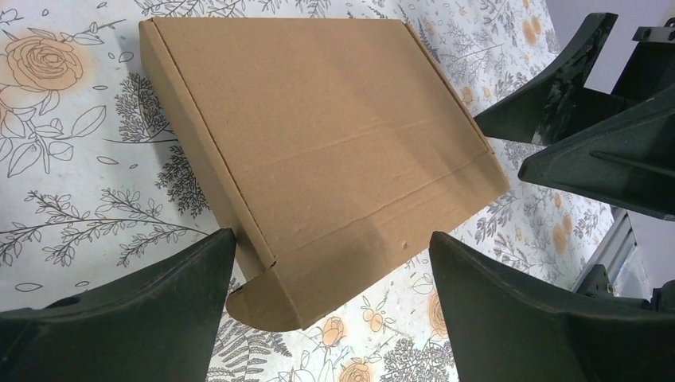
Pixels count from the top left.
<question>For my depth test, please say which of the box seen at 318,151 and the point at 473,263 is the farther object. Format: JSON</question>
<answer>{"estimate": "box seen at 318,151"}</answer>
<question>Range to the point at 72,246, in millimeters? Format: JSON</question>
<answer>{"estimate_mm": 153}</answer>
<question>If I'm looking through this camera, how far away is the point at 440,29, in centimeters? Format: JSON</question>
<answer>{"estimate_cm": 36.3}</answer>
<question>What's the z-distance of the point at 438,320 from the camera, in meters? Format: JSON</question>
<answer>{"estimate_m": 0.288}</answer>
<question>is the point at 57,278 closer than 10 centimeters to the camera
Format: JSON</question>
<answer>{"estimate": false}</answer>
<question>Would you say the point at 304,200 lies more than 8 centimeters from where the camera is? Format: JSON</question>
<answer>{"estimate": true}</answer>
